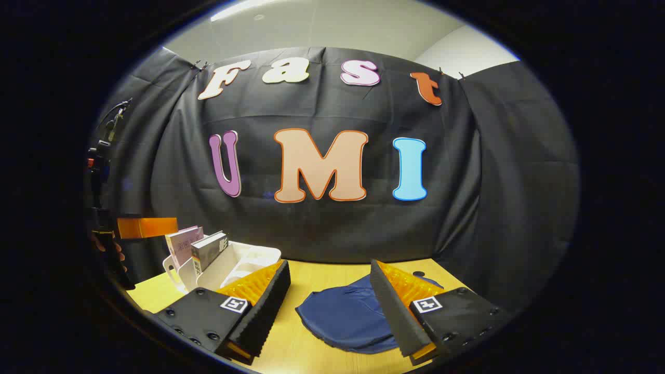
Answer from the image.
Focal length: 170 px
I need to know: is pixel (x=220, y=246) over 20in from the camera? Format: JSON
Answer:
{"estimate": false}
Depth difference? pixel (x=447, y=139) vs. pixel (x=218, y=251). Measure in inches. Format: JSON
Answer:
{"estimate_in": 13.5}
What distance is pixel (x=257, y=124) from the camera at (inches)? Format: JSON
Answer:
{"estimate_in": 23.3}
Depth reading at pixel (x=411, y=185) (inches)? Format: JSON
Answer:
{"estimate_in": 26.6}
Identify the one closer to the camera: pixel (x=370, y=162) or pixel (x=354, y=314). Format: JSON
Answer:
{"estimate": "pixel (x=354, y=314)"}
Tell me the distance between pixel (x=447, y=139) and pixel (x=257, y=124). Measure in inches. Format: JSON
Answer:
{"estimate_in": 36.1}
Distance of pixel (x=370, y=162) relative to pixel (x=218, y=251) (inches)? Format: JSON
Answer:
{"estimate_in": 25.0}
